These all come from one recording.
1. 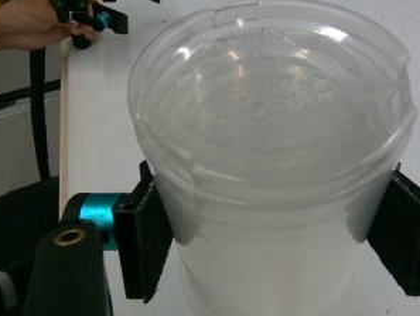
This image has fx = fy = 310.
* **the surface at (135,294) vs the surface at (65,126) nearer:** The surface at (135,294).
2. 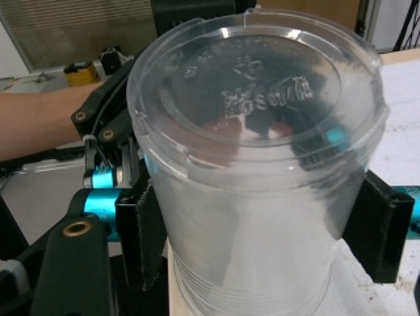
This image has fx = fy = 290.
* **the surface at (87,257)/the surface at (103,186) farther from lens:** The surface at (103,186).
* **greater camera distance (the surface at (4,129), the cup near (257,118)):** The surface at (4,129).
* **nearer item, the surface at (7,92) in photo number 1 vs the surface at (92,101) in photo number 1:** The surface at (92,101) in photo number 1.
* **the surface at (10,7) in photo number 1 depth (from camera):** 0.383 meters.
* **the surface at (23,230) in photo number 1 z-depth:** 0.410 meters.
